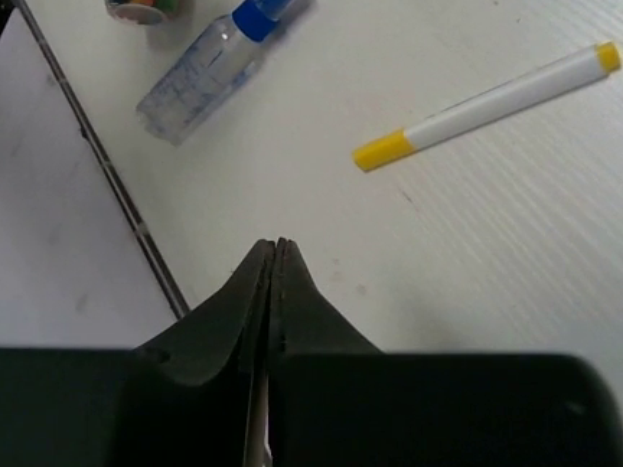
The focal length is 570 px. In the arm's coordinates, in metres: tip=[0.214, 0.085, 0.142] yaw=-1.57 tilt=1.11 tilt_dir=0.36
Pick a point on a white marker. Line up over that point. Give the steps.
White marker: at (586, 65)
Spot straight below the gripper: (454, 256)
Offset right in the picture ≈ 0.059 m
Offset up in the picture ≈ 0.076 m
Picture right, in the arm's axes = (cos(yaw), sin(yaw)) = (cos(-1.57), sin(-1.57)) = (0.001, -1.000)
Picture up, in the arm's axes = (-sin(yaw), cos(yaw)) = (1.000, 0.001)
Move = offset right × picture right + offset up × picture up = 0.059 × (0.001, -1.000) + 0.076 × (1.000, 0.001) = (0.076, -0.059) m
New position = tip + move = (0.214, 0.085) + (0.076, -0.059) = (0.290, 0.026) m
Distance to move = √(0.076² + (-0.059)²) = 0.096 m
Lined up before the move (within 0.02 m)? 0.096 ≥ 0.02, so no
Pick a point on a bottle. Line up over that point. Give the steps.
Bottle: at (218, 62)
Spot straight below the gripper: (454, 256)
Offset right in the picture ≈ -0.128 m
Offset up in the picture ≈ 0.108 m
Picture right, in the arm's axes = (cos(yaw), sin(yaw)) = (cos(-1.57), sin(-1.57)) = (0.001, -1.000)
Picture up, in the arm's axes = (-sin(yaw), cos(yaw)) = (1.000, 0.001)
Move = offset right × picture right + offset up × picture up = -0.128 × (0.001, -1.000) + 0.108 × (1.000, 0.001) = (0.108, 0.128) m
New position = tip + move = (0.214, 0.085) + (0.108, 0.128) = (0.322, 0.213) m
Distance to move = √(0.108² + 0.128²) = 0.167 m
Lined up before the move (within 0.02 m)? 0.167 ≥ 0.02, so no
